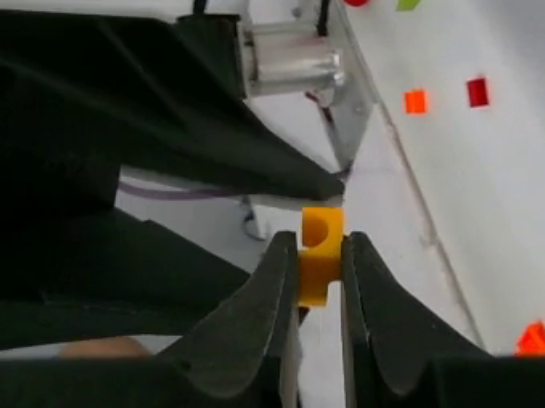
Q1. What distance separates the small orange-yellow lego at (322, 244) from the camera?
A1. 14 cm

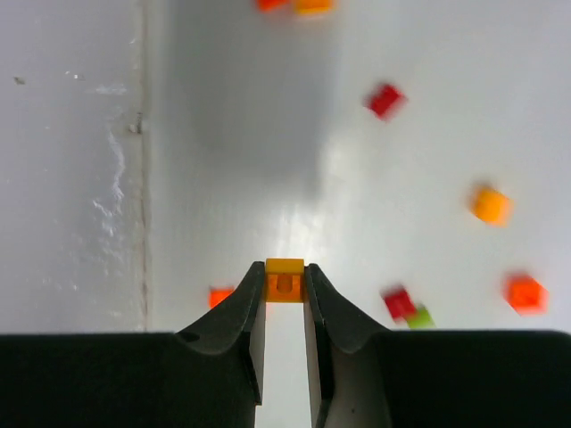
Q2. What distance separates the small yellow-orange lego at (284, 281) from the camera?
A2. 13 cm

